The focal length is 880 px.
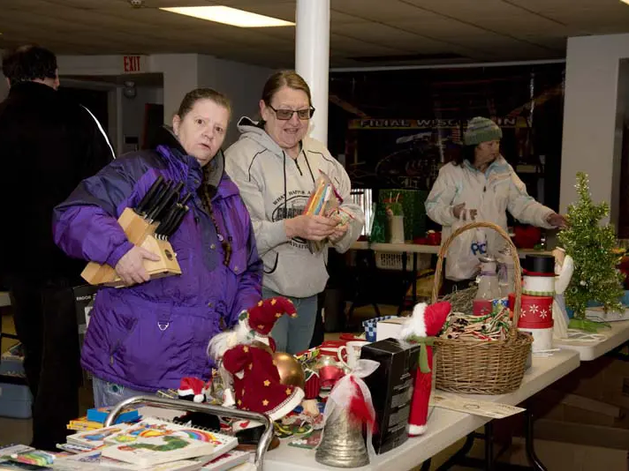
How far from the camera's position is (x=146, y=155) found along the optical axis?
95.1 inches

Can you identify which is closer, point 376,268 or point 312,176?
point 312,176

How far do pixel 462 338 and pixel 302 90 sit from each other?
47.7 inches

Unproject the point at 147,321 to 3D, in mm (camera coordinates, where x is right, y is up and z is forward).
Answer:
(-442, -227, 2328)

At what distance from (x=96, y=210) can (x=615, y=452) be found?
2308 mm

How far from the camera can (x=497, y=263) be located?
342 cm

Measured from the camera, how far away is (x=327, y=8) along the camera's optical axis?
4.17m

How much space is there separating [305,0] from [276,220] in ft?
4.68

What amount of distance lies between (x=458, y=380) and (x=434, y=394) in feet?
0.42

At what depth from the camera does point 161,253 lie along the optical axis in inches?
88.7

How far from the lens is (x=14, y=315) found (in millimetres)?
3655

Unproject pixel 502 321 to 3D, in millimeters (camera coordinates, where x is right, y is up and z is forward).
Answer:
(525, -241, 2459)

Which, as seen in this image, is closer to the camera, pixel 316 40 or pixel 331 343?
pixel 331 343

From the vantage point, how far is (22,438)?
4743 millimetres

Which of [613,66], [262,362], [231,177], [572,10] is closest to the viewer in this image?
[262,362]

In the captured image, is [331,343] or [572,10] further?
[572,10]

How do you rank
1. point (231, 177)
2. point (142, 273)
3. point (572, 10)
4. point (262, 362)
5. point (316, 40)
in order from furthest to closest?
point (572, 10), point (316, 40), point (231, 177), point (142, 273), point (262, 362)

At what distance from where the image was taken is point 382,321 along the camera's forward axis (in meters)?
2.47

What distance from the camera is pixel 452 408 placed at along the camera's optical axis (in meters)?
2.22

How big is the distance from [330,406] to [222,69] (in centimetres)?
1013

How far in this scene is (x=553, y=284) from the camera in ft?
9.74

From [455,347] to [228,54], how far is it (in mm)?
9115

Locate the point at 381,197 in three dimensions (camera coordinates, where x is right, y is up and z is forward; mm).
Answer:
(607, 349, 8003)
